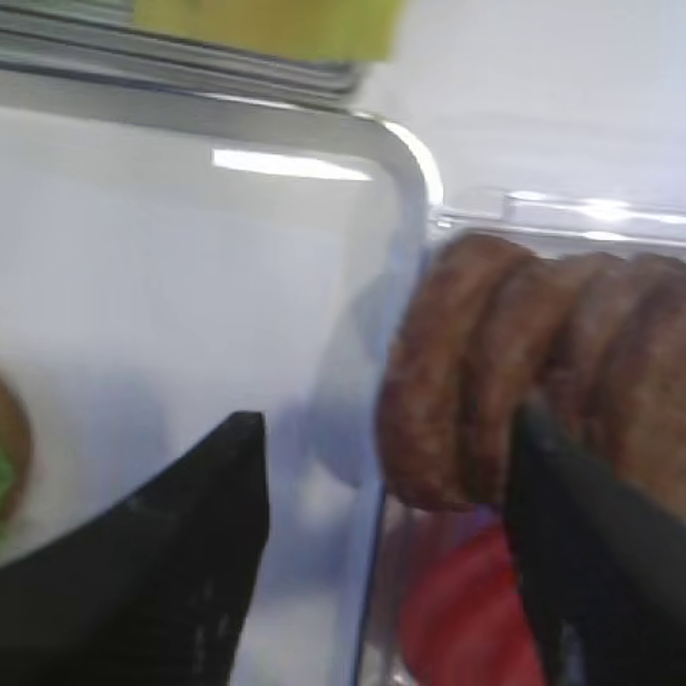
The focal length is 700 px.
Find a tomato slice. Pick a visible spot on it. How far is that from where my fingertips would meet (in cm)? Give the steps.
Where the fingertips would meet: at (387, 464), depth ≈ 12.2 cm
Tomato slice: at (450, 579), depth ≈ 21.7 cm
Forward = object depth − fingertip depth = 21.7 − 12.2 = 9.5 cm
Right of the fingertips ≈ 1.9 cm
Down from the fingertips ≈ 5.5 cm
Straight-line distance = √(forward² + right² + down²) = √(9.5² + 1.9² + 5.5²) = 11.1 cm
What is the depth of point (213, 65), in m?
0.223
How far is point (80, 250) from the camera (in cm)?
25.6
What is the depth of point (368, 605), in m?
0.261
